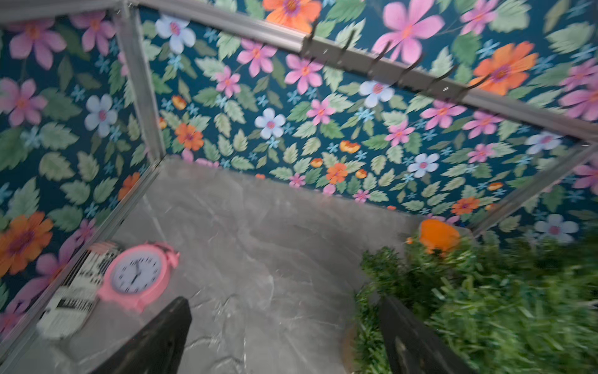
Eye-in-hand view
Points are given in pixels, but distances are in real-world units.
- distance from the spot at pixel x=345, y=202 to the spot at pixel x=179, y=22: 65.5 centimeters
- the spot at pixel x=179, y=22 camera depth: 48.0 centimeters
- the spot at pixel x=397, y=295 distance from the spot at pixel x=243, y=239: 37.2 centimeters
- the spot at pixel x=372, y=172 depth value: 71.2 centimeters
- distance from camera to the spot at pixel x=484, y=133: 59.2 centimeters
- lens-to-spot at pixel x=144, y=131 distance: 65.0 centimeters
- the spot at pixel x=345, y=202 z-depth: 73.2 centimeters
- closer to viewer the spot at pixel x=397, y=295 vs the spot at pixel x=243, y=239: the spot at pixel x=397, y=295
